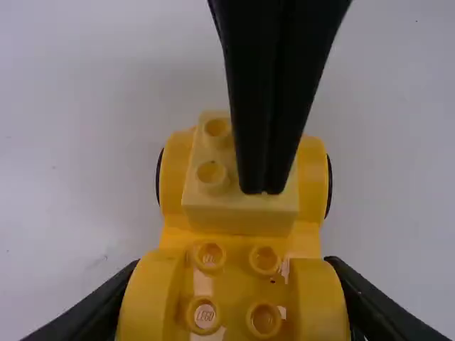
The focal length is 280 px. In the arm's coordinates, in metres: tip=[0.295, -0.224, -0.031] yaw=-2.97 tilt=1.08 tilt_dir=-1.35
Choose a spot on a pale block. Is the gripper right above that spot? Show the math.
Pale block: pixel (239, 217)
Spot straight below the gripper: (235, 273)
Error right in the picture ≈ 0.004 m
Error up in the picture ≈ 0.010 m
Picture right, in the arm's axes = (cos(yaw), sin(yaw)) = (cos(-2.97), sin(-2.97)) = (-0.985, -0.171)
Picture up, in the arm's axes = (-sin(yaw), cos(yaw)) = (0.171, -0.985)
Move = error right × picture right + error up × picture up = 0.004 × (-0.985, -0.171) + 0.010 × (0.171, -0.985) = (-0.002, -0.011) m
Target = tip + move = (0.295, -0.224) + (-0.002, -0.011) = (0.293, -0.235) m
Length of the move = √((-0.002)² + (-0.011)²) = 0.011 m
Lined up (within 0.02 m)? 0.011 < 0.02, so yes
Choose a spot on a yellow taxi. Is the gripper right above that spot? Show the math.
Yellow taxi: pixel (153, 298)
Spot straight below the gripper: (235, 273)
Error right in the picture ≈ -0.018 m
Error up in the picture ≈ -0.012 m
Picture right, in the arm's axes = (cos(yaw), sin(yaw)) = (cos(-2.97), sin(-2.97)) = (-0.985, -0.171)
Picture up, in the arm's axes = (-sin(yaw), cos(yaw)) = (0.171, -0.985)
Move = error right × picture right + error up × picture up = -0.018 × (-0.985, -0.171) + (-0.012) × (0.171, -0.985) = (0.016, 0.015) m
Target = tip + move = (0.295, -0.224) + (0.016, 0.015) = (0.311, -0.209) m
Length of the move = √(0.016² + 0.015²) = 0.022 m
Lined up (within 0.02 m)? 0.022 ≥ 0.02, so no
